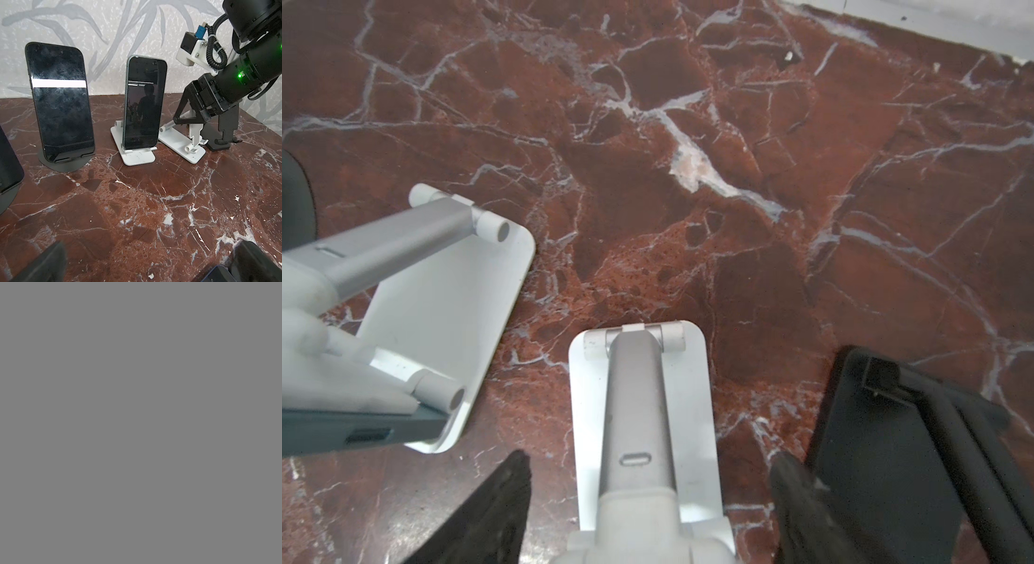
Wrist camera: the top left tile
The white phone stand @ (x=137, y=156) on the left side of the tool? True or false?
True
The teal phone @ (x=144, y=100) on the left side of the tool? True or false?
True
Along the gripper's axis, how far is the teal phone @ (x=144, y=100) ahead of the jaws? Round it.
24 cm
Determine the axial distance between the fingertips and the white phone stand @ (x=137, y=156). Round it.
24 cm
